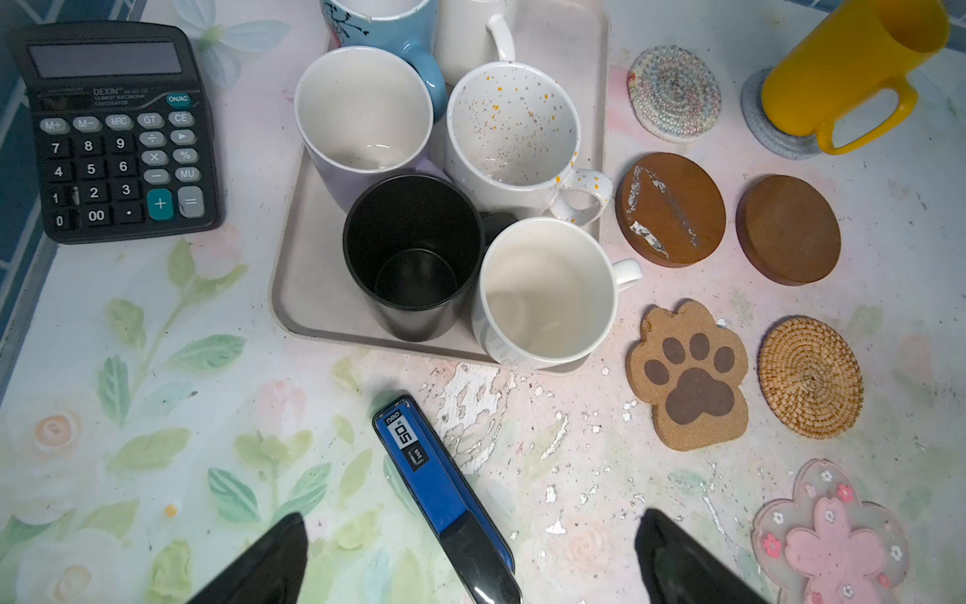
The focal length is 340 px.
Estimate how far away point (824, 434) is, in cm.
31.7
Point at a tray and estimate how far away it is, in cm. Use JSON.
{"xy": [561, 30], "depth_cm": 36.2}
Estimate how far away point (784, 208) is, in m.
0.347
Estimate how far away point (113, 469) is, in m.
0.242
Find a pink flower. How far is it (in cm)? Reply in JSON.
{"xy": [279, 399], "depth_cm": 26.3}
